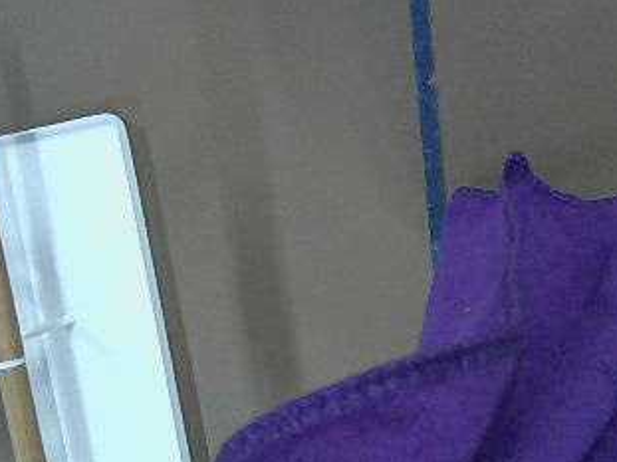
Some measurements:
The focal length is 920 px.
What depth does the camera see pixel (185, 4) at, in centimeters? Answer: about 50.7 centimeters
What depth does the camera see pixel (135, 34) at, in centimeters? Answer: about 52.4 centimeters
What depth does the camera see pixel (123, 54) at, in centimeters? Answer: about 53.0 centimeters
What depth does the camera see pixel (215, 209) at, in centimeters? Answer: about 52.1 centimeters
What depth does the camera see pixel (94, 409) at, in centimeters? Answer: about 58.1 centimeters
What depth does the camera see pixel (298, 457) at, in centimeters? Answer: about 16.6 centimeters
